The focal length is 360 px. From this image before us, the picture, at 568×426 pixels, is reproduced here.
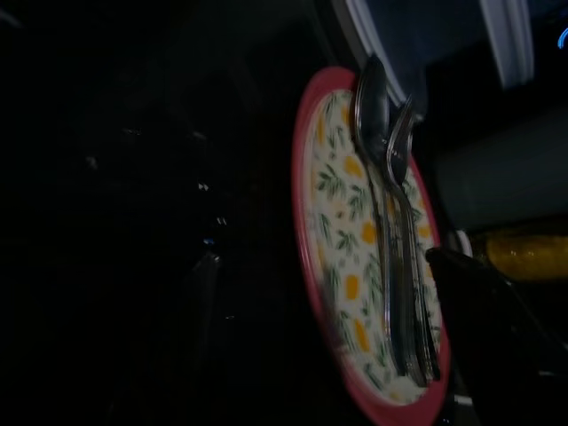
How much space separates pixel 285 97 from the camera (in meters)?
0.184

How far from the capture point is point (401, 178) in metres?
0.248

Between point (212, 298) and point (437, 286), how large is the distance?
61mm

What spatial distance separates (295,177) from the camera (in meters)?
0.153

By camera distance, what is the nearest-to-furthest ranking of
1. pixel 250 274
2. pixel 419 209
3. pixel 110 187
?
pixel 110 187, pixel 250 274, pixel 419 209

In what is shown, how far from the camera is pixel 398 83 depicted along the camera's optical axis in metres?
0.354

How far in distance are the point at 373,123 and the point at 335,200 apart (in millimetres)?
72

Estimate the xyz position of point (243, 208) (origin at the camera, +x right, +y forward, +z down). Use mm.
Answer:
(-18, 143, -2)

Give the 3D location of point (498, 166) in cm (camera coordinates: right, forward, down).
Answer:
(24.3, 41.6, -5.5)

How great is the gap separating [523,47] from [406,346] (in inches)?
9.95

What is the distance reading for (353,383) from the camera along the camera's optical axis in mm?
149

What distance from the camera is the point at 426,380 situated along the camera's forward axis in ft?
0.692

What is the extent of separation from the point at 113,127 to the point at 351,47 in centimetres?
22.8

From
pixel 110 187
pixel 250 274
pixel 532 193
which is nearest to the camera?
pixel 110 187

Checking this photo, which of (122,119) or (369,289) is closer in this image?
(122,119)

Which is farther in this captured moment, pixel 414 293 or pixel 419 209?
pixel 419 209

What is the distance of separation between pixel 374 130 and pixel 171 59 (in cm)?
14.5

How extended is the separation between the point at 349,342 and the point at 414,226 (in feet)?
0.404

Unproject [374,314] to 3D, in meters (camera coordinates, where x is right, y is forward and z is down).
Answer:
(0.047, 0.197, 0.055)

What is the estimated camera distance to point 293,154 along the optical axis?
156 millimetres

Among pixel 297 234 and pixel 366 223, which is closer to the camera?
pixel 297 234

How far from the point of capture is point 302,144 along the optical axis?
0.541 feet

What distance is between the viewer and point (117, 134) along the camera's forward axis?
10.5 centimetres
